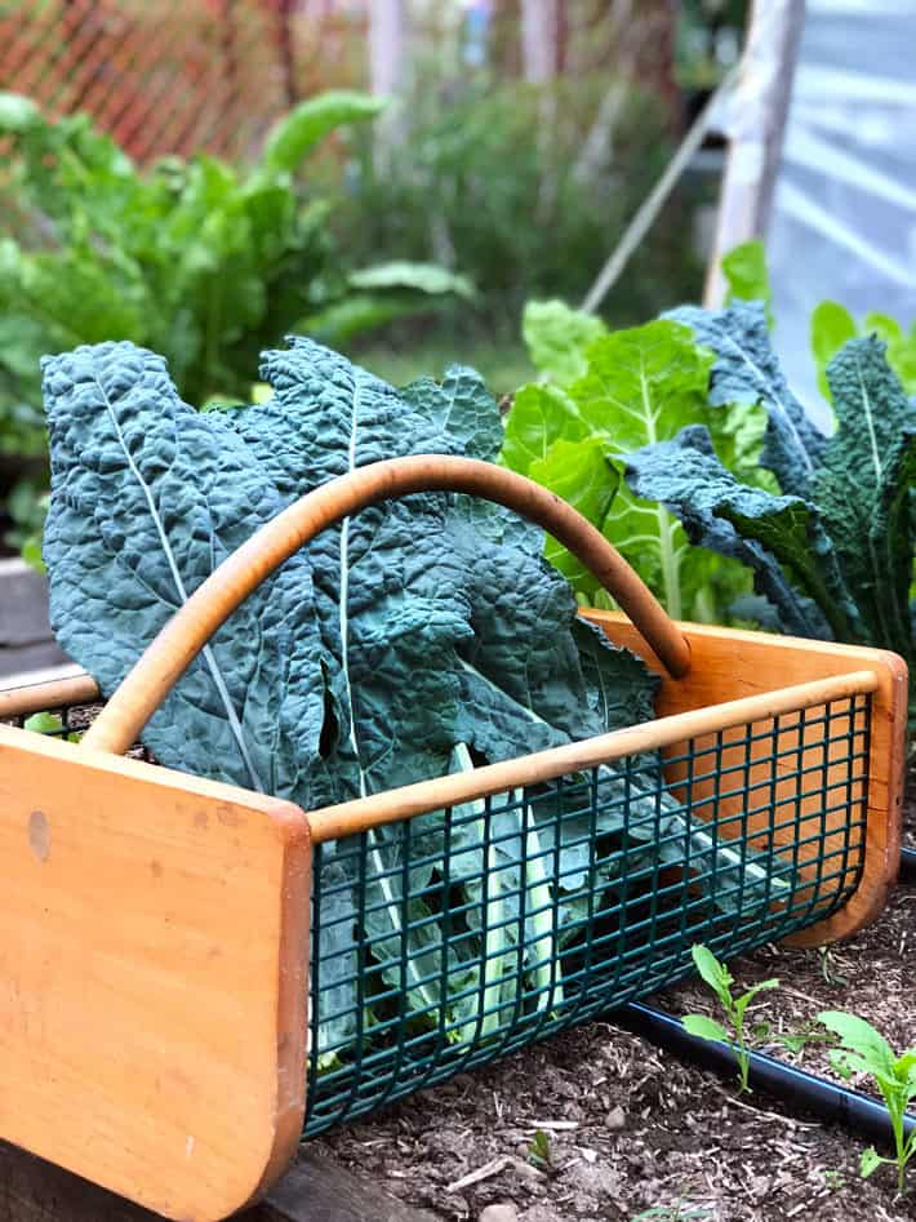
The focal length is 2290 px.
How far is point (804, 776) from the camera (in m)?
1.125
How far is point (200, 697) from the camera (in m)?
1.025
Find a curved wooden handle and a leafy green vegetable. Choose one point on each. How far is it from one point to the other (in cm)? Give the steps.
Curved wooden handle: pixel (341, 506), depth ≈ 95.8 cm
Leafy green vegetable: pixel (364, 658), depth ≈ 104.6 cm
Difference across the image ≈ 6.6 cm
Depth difference = 104.6 - 95.8 = 8.8 cm
Total distance = √(difference across the image² + depth difference²) = √(6.6² + 8.8²) = 11.0 cm
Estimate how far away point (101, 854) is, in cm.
87.0
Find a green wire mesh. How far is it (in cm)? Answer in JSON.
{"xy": [572, 901], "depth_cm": 105.7}
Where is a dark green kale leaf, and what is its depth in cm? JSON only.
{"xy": [751, 532], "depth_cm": 122.0}
